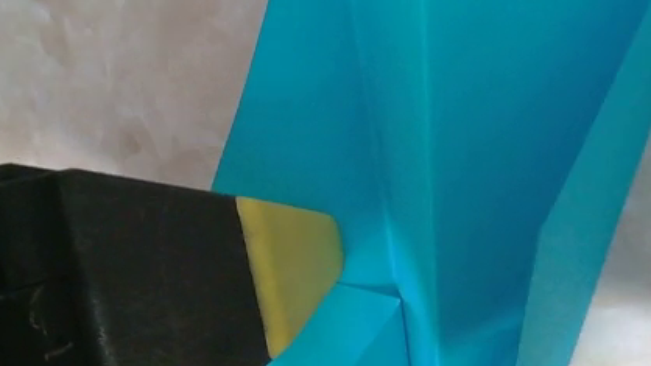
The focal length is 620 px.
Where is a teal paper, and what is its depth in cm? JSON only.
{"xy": [511, 33], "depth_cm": 14.2}
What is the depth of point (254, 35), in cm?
20.1
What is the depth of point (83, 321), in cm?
11.6
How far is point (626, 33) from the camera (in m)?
0.138
